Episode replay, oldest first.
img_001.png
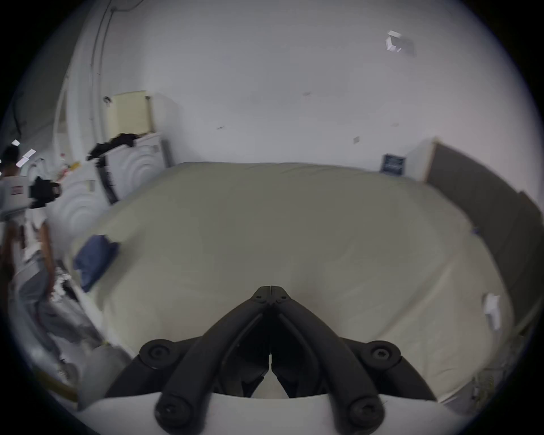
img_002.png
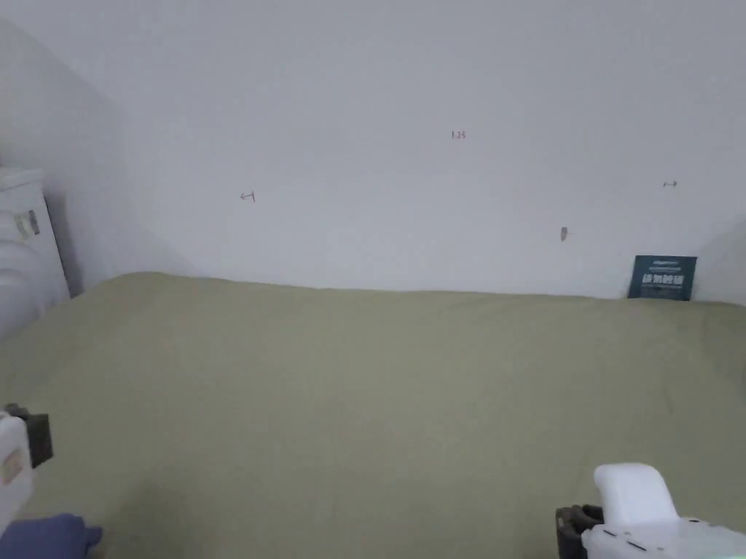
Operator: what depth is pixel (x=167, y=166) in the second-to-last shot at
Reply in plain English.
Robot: Its depth is about 1.358m.
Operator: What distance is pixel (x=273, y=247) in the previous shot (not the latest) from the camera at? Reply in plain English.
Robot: It's 0.405m away.
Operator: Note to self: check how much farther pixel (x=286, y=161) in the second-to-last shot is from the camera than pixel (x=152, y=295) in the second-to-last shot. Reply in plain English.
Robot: 0.827m.
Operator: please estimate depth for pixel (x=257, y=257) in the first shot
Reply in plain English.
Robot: That's 0.379m.
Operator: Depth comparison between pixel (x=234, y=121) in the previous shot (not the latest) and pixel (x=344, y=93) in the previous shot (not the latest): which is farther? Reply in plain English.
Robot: It's pixel (x=234, y=121) in the previous shot (not the latest).
